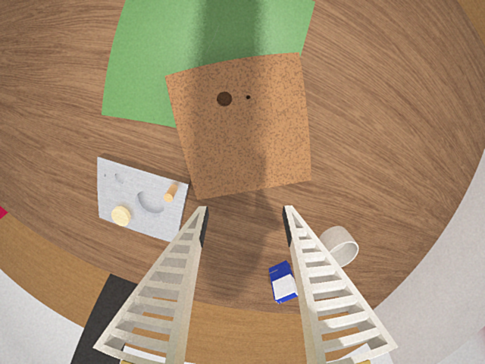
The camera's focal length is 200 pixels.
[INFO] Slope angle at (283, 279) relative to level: 90 degrees
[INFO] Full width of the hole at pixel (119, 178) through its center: 18 mm
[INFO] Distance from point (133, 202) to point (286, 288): 288 mm
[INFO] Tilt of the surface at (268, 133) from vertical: 90 degrees
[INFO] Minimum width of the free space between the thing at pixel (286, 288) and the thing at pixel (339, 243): 64 mm
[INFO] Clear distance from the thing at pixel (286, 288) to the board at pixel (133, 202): 184 mm
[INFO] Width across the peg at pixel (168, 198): 12 mm
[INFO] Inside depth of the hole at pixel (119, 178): 4 mm
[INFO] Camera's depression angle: 65 degrees
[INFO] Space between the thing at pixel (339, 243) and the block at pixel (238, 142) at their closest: 122 mm
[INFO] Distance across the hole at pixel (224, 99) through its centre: 18 mm
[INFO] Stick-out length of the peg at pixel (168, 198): 28 mm
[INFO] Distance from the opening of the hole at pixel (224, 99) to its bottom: 15 mm
